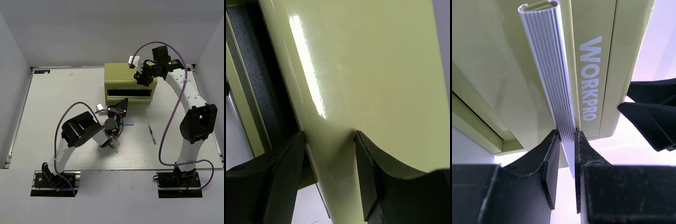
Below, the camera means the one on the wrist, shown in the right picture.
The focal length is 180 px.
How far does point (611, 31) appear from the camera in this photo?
0.131 meters

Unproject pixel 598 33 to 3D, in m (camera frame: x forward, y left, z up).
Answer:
(0.131, -0.025, 0.057)

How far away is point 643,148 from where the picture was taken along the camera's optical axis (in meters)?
0.654

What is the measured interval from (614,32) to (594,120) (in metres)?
0.137

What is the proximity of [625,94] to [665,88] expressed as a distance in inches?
2.90

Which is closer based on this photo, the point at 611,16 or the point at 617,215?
the point at 617,215

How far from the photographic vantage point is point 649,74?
2.095 ft

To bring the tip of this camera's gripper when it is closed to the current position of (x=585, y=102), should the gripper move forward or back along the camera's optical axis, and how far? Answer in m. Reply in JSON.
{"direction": "forward", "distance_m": 0.056}

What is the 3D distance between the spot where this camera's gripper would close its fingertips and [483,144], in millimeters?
150

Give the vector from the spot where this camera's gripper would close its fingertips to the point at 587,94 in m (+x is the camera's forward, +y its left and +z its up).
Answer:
(0.045, -0.023, 0.037)

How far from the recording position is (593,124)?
0.847ft

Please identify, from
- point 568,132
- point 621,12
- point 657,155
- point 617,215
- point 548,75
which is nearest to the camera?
point 617,215

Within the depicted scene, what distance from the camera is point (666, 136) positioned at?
0.224m

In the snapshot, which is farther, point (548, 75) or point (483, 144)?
point (483, 144)

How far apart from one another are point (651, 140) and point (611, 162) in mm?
448

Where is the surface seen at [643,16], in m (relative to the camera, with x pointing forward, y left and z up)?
(0.125, -0.056, 0.067)

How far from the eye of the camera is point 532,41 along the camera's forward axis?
0.086 metres

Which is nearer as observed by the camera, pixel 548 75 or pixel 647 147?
pixel 548 75

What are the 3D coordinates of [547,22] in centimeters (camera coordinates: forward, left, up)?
(7.8, 0.7, 3.8)

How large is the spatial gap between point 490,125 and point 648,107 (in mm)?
203

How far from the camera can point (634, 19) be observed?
0.126m

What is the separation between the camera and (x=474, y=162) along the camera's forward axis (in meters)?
0.222

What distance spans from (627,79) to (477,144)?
0.656 ft

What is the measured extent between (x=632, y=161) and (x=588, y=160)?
619 mm

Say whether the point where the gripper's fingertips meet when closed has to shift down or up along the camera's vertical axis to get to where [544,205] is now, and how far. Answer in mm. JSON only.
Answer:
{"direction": "down", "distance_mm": 22}

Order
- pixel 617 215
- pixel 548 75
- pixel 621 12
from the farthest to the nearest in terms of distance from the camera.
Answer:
1. pixel 621 12
2. pixel 548 75
3. pixel 617 215

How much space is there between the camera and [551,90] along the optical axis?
0.107 meters
